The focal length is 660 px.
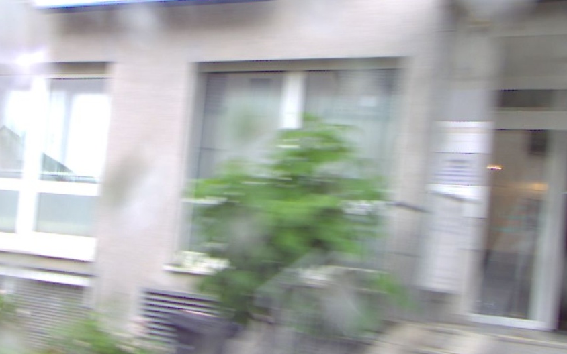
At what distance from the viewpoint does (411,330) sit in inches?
219

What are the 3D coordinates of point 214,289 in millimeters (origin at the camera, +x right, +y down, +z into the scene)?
(-617, 977, 5909)

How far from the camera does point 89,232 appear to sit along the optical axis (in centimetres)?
824

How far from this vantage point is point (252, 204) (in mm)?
5225

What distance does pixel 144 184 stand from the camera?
7862 mm

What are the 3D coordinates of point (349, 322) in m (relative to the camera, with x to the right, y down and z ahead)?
(0.55, 1.17, 5.55)

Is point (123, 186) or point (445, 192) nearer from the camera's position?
point (445, 192)

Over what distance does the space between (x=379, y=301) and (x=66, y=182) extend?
4914mm

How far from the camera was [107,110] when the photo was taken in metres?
8.15

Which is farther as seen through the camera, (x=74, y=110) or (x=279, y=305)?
(x=74, y=110)

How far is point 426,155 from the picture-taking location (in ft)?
23.3

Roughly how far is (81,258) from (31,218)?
114 cm

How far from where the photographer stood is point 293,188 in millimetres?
5791

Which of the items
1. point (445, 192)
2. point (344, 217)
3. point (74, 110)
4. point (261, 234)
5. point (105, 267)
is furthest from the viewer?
point (74, 110)

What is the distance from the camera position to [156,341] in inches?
240

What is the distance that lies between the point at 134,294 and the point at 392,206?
10.2 feet

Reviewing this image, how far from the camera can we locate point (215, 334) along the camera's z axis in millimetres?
4858

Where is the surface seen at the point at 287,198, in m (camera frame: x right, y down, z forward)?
(0.03, 0.18, 5.79)

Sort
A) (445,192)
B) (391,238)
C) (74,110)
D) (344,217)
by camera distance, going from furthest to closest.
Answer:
(74,110) > (445,192) > (391,238) > (344,217)

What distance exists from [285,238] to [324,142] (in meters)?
1.17

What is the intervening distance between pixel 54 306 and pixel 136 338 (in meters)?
2.28

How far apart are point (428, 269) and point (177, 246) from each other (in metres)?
2.96

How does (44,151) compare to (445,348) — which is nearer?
(445,348)
